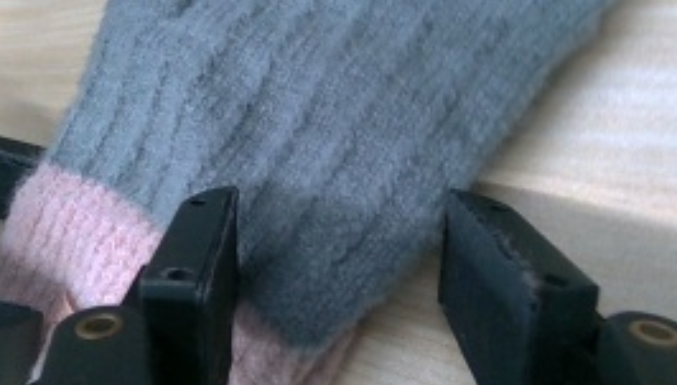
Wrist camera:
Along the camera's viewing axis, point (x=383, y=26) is 4.8 inches out.
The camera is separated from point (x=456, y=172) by 4.1 inches.
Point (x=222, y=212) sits 3.4 inches from the camera.
